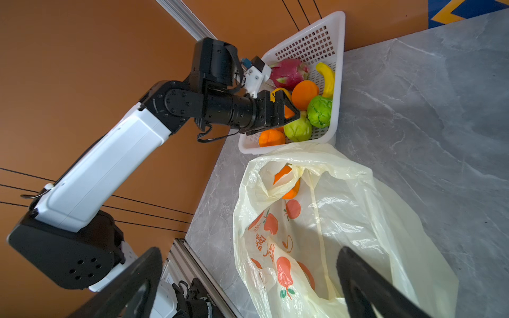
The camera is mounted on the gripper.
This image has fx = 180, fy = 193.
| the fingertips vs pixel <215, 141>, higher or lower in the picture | lower |
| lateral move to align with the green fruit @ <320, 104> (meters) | right: 0.164 |
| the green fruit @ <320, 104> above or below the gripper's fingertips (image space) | above |
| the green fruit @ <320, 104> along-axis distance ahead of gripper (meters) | 0.360 |
